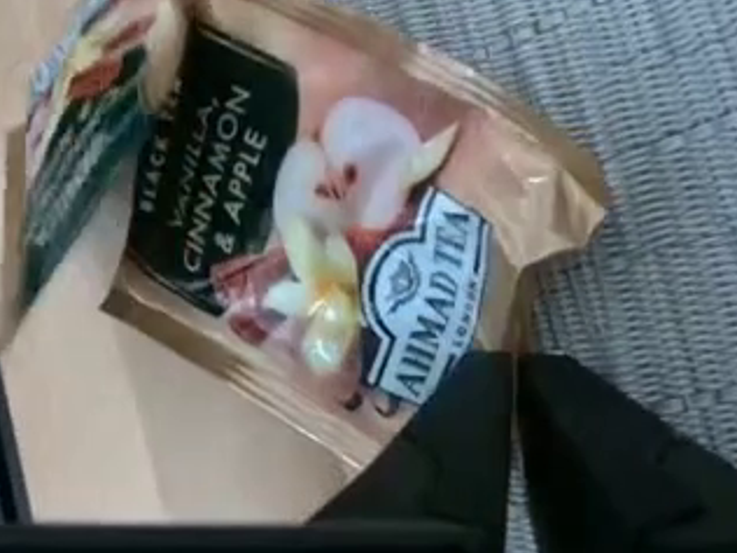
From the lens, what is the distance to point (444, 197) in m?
0.106

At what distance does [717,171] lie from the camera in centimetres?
9.2

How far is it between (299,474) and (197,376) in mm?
30

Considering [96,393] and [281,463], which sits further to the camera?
[96,393]

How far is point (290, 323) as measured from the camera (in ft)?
0.412

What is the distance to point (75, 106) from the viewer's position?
14.2 centimetres

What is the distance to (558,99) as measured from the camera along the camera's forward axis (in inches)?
4.06

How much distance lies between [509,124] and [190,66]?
0.198ft

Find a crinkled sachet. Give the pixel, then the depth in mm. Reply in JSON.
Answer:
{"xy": [332, 248], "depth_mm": 119}

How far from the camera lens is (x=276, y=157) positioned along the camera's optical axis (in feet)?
0.404

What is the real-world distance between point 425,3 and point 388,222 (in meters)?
0.035

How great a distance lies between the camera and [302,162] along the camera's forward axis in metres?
0.120

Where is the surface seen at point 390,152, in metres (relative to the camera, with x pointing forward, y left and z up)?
(0.110, -0.003, 0.018)

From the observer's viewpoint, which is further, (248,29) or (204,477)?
(204,477)

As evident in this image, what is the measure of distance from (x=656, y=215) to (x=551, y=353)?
0.025 m

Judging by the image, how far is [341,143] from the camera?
11.5 cm

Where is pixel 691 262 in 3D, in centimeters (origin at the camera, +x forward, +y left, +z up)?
(9.5, -4.2, 0.2)

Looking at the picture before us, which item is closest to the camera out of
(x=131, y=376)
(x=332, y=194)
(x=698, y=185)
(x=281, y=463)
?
(x=698, y=185)
